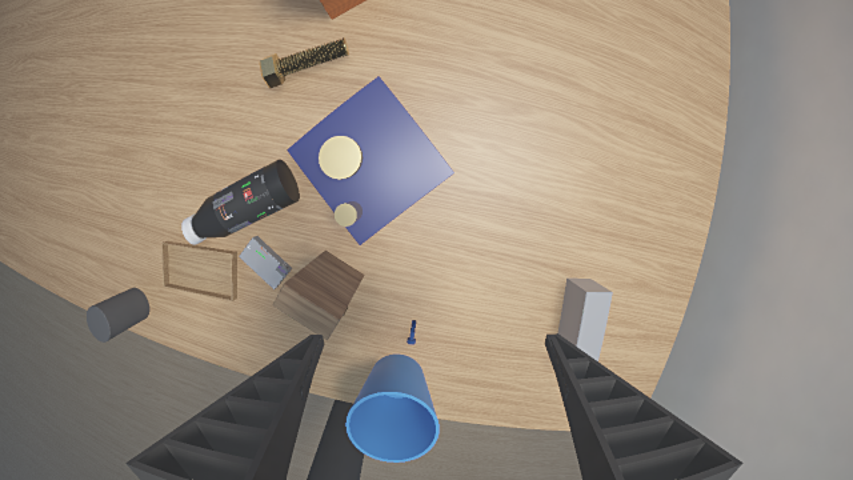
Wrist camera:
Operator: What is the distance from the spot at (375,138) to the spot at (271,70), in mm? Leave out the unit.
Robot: 124
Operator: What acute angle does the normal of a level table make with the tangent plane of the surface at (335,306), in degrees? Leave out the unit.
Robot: 0
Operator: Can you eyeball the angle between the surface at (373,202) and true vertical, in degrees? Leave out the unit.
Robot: 90
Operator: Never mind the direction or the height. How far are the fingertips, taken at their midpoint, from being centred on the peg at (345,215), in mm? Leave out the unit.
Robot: 72
